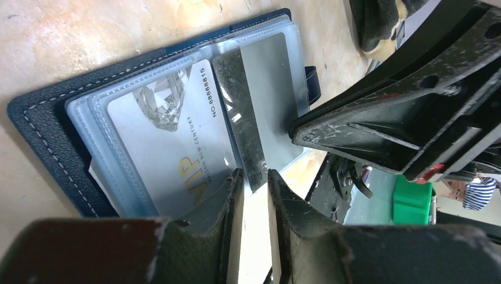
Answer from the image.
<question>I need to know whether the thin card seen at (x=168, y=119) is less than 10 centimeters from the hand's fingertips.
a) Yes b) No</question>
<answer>a)</answer>
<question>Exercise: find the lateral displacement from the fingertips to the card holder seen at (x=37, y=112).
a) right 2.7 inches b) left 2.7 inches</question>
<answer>b)</answer>
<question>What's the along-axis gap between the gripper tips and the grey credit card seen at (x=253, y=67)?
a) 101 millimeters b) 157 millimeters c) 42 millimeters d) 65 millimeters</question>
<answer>c)</answer>
